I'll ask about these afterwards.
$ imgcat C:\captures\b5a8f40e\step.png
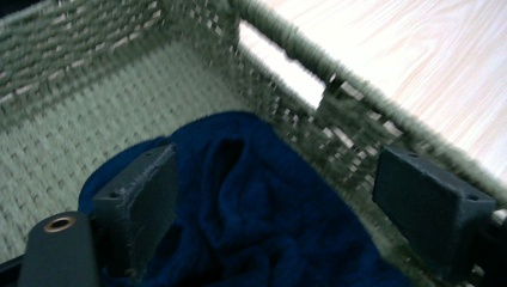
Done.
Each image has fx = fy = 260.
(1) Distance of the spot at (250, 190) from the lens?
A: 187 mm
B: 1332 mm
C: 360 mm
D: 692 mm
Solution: A
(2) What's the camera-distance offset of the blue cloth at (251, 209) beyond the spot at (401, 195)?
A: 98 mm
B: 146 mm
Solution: A
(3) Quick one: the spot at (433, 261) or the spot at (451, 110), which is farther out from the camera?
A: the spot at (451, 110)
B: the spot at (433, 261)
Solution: A
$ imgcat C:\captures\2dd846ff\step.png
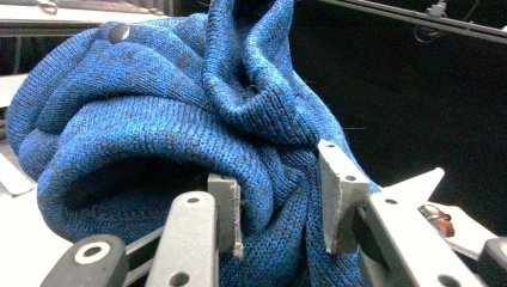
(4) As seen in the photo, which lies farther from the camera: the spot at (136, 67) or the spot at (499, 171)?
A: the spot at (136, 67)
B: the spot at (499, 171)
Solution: B
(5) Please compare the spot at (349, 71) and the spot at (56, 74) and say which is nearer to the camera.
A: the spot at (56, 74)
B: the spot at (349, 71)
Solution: A
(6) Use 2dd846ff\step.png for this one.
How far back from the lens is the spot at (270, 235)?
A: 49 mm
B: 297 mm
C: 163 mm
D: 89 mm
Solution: D
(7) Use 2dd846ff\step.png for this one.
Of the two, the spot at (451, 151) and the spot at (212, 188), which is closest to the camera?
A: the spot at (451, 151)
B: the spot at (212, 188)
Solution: B
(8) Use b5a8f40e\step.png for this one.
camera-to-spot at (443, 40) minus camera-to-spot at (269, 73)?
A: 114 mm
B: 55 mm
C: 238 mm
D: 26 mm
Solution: A
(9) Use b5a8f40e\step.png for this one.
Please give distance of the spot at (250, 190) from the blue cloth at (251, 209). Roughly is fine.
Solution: 14 mm
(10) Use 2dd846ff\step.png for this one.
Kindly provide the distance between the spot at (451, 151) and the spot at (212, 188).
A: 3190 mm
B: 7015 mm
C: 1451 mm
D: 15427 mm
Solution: C
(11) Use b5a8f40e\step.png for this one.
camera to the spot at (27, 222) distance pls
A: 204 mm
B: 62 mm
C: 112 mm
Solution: A
